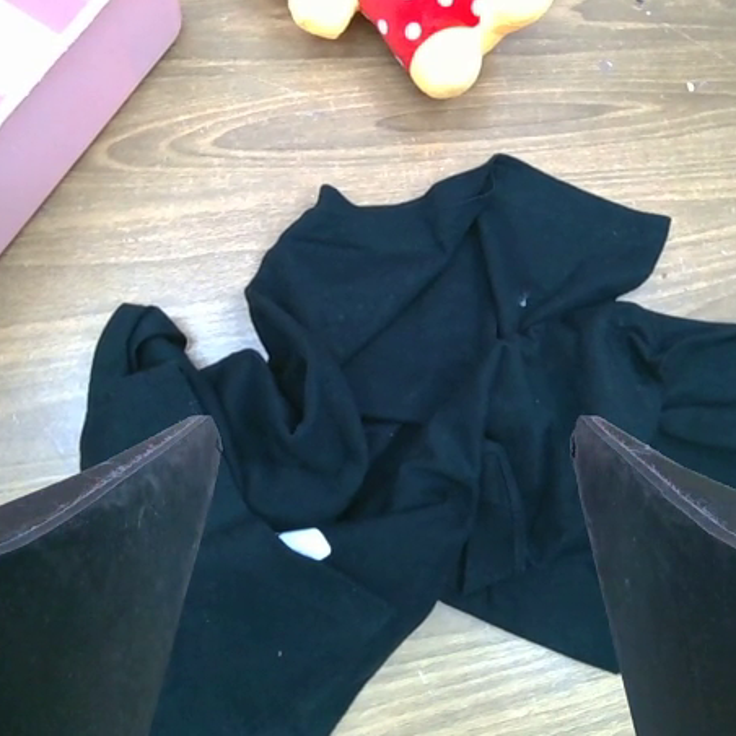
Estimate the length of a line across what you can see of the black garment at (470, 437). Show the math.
Real size ≈ 24.3 cm
Endpoints: (417, 199), (514, 631)
Apparent size = √((514 - 417)² + (631 - 199)²) = 443 px
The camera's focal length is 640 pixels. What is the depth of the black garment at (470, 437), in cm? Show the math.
Depth = focal length × real size / apparent size = 640 × 24.3 / 443 = 35.1 cm
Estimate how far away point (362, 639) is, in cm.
28.8
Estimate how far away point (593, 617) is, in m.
0.343
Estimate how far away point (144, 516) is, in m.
0.111
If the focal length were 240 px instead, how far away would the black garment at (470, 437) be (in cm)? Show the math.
Depth = focal length × real size / apparent size = 240 × 24.3 / 443 = 13.2 cm
